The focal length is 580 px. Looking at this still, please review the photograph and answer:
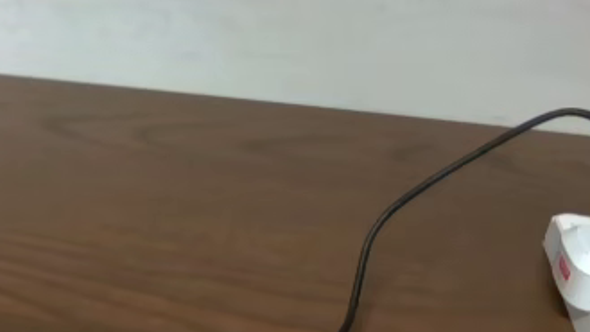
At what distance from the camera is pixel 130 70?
634mm

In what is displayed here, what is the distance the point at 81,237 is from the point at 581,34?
0.477 metres

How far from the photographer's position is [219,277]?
0.372 meters

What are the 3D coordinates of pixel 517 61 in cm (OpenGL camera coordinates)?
(21.9, 10.2, -57.0)

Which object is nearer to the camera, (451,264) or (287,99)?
(451,264)

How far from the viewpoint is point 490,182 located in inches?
19.29

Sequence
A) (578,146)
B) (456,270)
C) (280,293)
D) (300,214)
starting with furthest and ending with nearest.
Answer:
(578,146) > (300,214) > (456,270) > (280,293)

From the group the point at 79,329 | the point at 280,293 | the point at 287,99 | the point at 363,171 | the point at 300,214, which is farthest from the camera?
the point at 287,99

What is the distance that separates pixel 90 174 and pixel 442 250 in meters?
0.284

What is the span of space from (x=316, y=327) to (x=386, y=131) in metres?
0.277

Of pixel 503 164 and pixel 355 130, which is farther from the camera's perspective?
pixel 355 130

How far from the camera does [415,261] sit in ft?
1.287

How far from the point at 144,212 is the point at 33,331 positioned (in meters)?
0.128

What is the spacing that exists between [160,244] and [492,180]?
0.920 ft

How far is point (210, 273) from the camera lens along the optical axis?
0.373m

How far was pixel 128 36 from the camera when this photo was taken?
617 millimetres

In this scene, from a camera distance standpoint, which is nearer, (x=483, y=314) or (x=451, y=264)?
(x=483, y=314)

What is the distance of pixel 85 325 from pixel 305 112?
33.9 centimetres

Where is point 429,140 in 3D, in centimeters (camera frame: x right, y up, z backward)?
(12.9, 2.4, -55.6)

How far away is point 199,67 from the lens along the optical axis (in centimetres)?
62.2

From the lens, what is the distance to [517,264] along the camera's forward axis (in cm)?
39.3

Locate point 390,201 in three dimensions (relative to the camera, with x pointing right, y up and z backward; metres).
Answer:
(0.076, -0.029, -0.458)

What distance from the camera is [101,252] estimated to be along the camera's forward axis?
0.390m
